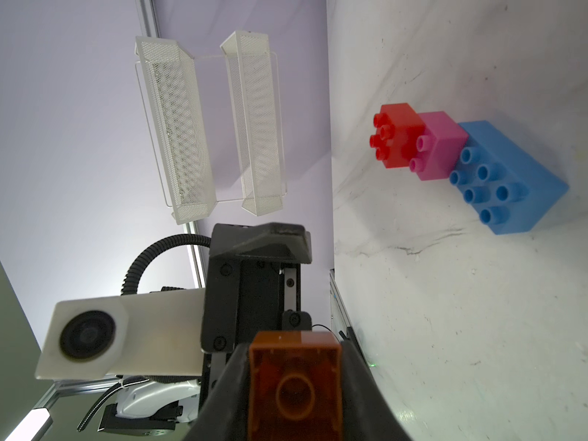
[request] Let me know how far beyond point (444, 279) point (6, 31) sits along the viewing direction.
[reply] 0.305 m
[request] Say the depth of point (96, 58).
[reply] 0.547 m
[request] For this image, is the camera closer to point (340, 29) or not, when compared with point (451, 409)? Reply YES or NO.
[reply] NO
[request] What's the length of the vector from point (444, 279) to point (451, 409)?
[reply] 0.110 m
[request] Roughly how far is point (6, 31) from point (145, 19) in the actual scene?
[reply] 0.305 m
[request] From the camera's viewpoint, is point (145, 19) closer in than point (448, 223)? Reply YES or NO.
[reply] NO
